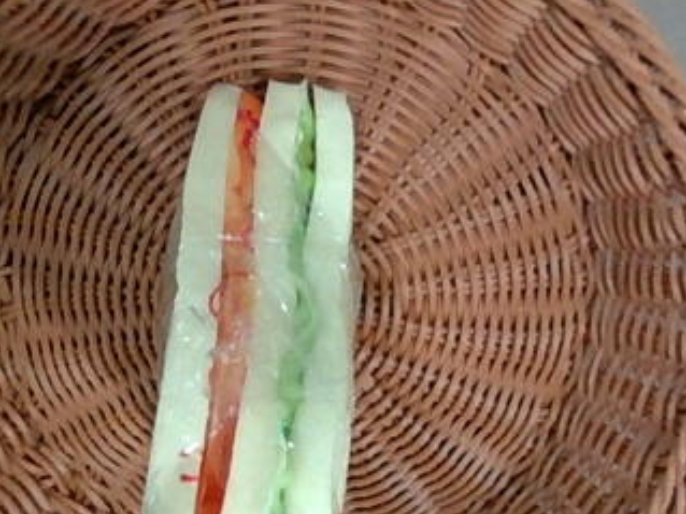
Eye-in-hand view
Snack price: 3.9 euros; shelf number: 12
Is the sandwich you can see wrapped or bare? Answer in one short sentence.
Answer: It is wrapped in clear plastic.
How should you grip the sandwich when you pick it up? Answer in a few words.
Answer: Gently, so it isn't squashed
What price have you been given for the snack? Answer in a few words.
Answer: 3.9 euros
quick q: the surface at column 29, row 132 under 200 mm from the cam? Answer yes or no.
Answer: no
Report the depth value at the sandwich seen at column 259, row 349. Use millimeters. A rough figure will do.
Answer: 219
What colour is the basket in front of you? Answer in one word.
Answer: Brown
